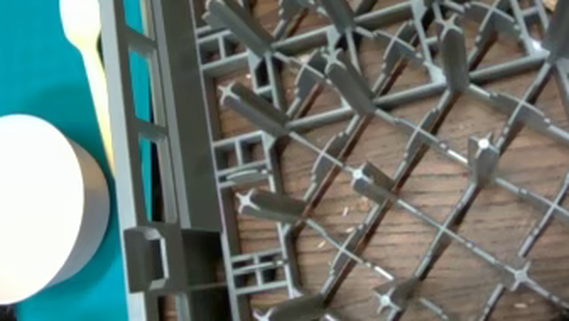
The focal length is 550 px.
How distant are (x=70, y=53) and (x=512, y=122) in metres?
0.312

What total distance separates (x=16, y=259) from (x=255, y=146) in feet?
0.613

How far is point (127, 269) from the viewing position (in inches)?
9.88

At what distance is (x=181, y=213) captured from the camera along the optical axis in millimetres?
295

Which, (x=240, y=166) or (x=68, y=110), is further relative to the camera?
(x=68, y=110)

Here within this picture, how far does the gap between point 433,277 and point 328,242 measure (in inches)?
2.39

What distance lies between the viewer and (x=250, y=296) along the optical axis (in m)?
0.325

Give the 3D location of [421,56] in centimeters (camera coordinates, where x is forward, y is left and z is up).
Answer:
(30.6, -7.7, 5.8)

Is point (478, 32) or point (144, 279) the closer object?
point (144, 279)

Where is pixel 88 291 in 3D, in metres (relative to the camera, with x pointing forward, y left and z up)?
(0.371, 0.131, -0.088)

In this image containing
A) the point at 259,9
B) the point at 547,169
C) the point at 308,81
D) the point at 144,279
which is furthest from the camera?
the point at 259,9

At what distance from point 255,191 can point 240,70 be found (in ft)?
0.437

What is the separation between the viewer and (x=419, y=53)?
30.6 cm

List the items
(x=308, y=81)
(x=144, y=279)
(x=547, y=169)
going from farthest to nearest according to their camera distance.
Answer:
1. (x=308, y=81)
2. (x=547, y=169)
3. (x=144, y=279)

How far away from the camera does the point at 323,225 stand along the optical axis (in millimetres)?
325

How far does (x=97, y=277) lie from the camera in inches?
14.57

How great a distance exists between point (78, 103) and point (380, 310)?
0.256 meters

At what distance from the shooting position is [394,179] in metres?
0.304

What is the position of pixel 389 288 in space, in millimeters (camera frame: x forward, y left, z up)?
(252, -48, -58)

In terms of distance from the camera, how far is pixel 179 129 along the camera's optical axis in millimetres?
308

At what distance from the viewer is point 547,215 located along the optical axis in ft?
0.914

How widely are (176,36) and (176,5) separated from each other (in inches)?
0.99

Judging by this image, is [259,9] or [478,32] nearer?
[478,32]
